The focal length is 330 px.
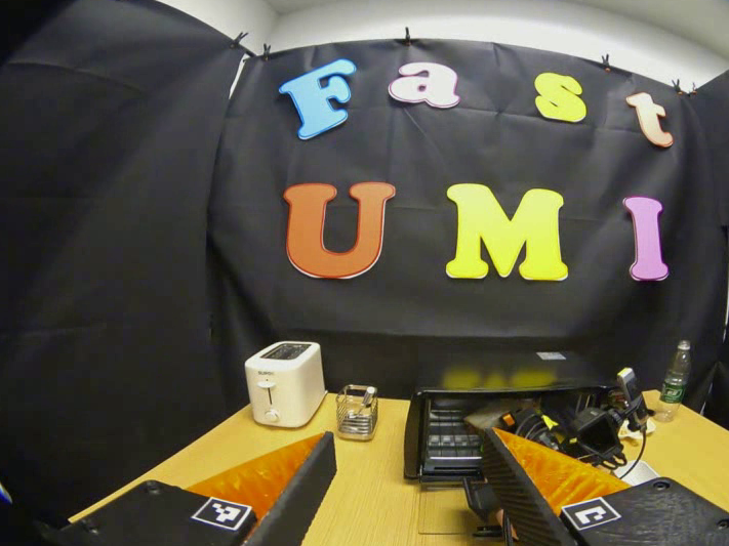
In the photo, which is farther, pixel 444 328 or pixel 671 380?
pixel 444 328

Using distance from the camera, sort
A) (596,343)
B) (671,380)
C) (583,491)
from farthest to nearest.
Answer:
(596,343), (671,380), (583,491)

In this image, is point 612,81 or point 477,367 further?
point 612,81

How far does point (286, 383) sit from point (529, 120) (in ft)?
3.35

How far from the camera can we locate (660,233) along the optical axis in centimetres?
66.2

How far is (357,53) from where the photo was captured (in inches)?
35.60

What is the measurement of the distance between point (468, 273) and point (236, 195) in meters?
0.68

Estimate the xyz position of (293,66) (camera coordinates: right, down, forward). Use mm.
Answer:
(-287, -840, 932)

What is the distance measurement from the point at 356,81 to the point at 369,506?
1.21 metres

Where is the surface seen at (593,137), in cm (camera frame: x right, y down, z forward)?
(69.0, -51.0, 76.3)

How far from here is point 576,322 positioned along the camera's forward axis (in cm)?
70.8

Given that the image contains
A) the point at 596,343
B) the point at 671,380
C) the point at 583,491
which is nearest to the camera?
the point at 583,491

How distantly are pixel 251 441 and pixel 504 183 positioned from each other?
906 millimetres

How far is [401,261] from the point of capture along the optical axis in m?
0.81

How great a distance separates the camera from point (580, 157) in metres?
0.77

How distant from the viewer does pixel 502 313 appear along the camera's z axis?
2.451 ft

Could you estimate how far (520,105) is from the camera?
2.661 feet

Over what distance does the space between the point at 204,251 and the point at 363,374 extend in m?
0.58

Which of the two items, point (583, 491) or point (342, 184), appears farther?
point (342, 184)

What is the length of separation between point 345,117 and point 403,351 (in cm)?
79.0

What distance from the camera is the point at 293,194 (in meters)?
0.87

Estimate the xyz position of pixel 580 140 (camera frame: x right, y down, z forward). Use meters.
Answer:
(0.641, -0.487, 0.772)

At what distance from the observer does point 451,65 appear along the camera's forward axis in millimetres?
851
